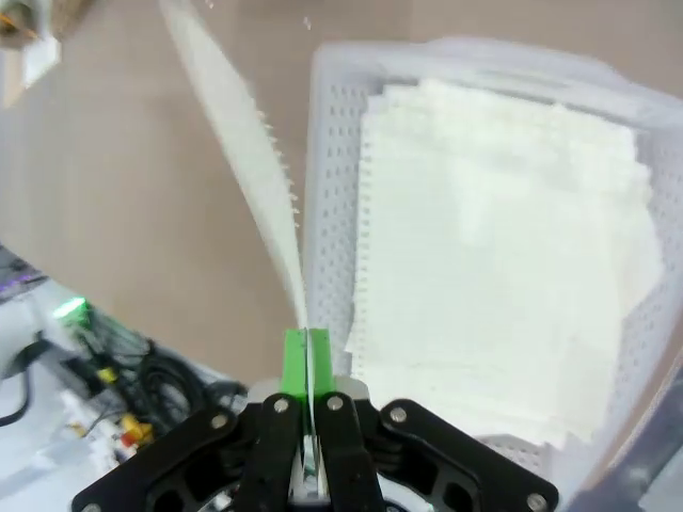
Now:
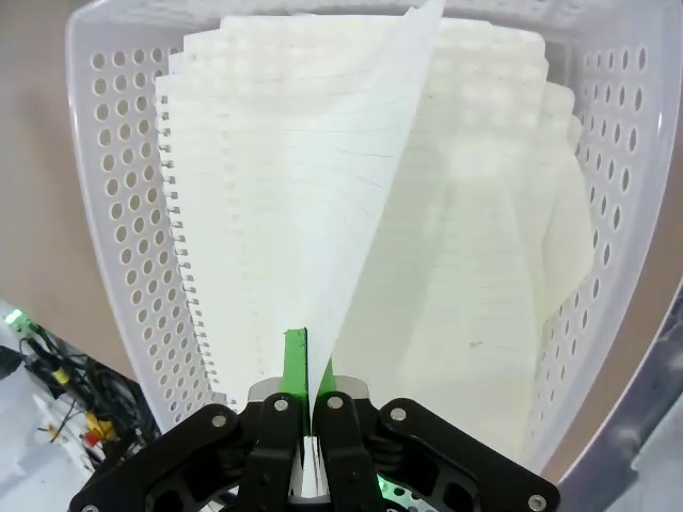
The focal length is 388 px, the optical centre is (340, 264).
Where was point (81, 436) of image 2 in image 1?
[114, 437]
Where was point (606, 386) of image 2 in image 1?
[651, 378]
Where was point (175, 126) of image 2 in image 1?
[376, 155]
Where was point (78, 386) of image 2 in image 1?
[122, 387]
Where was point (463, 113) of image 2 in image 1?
[585, 177]
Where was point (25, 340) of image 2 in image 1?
[74, 336]
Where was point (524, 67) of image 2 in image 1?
[621, 151]
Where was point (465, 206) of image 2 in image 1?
[580, 237]
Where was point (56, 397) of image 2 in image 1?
[92, 396]
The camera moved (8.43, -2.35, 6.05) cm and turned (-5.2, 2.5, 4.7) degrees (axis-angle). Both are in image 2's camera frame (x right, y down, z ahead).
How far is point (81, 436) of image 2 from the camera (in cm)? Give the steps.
Match in image 1: (114, 437)
Lens distortion: too large to triangulate
Depth ~ 84.0 cm
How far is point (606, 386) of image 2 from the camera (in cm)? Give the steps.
Match in image 1: (651, 378)
Lens distortion: too large to triangulate
Depth ~ 18.5 cm
